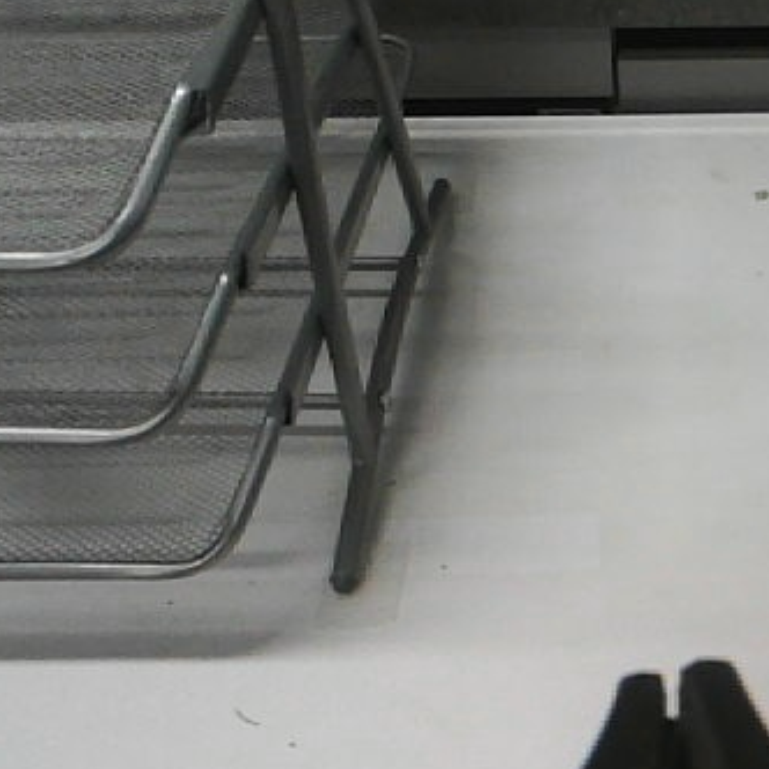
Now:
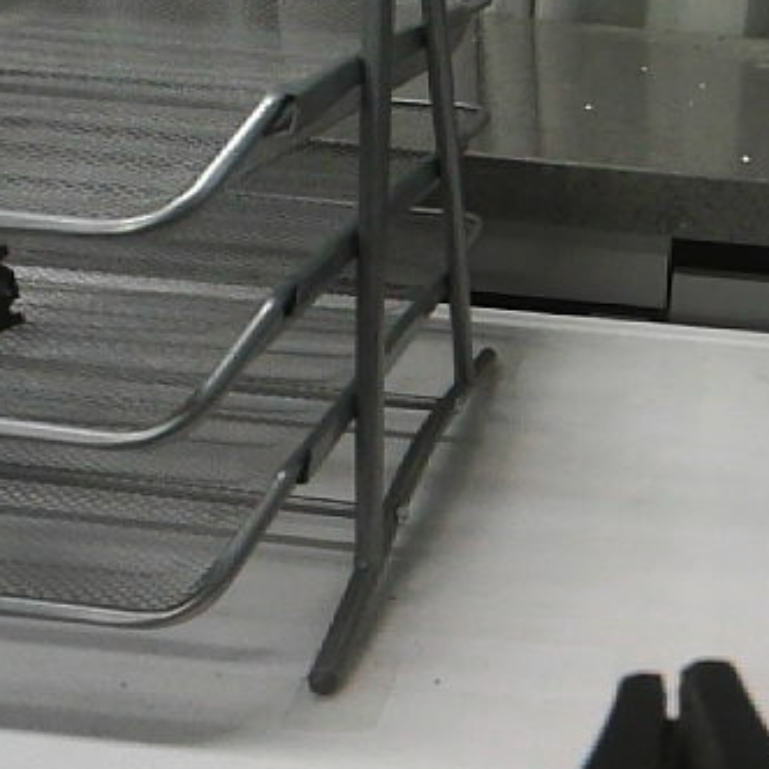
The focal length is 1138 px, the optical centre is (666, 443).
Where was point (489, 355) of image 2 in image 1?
[443, 187]
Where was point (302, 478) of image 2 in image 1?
[288, 418]
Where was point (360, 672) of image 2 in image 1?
[374, 565]
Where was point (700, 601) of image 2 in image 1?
[671, 450]
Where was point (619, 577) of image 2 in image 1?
[595, 434]
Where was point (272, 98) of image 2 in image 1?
[182, 90]
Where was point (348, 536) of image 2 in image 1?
[339, 422]
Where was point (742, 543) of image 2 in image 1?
[706, 380]
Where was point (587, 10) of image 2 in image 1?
out of view
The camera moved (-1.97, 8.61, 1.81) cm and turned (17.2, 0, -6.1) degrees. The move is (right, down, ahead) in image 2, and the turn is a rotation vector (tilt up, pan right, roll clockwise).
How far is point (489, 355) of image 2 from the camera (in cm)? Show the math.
Same point in image 1: (443, 187)
Lens distortion: small
With the camera's turn undone = (443, 187) rotated by (-17.2, 0, 6.1) degrees = (458, 511)
Disparity in y = 511 - 355 = 156 px
Pixels from centre = 511 - 443 = 68 px
Depth = (focal length * move down - pixels from centre * move ahead) / disparity = (1138 * 8.61 - 68 * 1.81) / 156 = (9798.18 - 123.08) / 156 = 9675.1 / 156 = 62.0 cm
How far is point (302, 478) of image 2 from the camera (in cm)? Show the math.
Same point in image 1: (288, 418)
Lens distortion: small
With the camera's turn undone = (288, 418) rotated by (-17.2, 0, 6.1) degrees = (261, 725)
Disparity in y = 725 - 478 = 247 px
Pixels from centre = 725 - 443 = 282 px
Depth = (focal length * move down - pixels from centre * move ahead) / disparity = (1138 * 8.61 - 282 * 1.81) / 247 = (9798.18 - 510.42) / 247 = 9287.76 / 247 = 37.6 cm
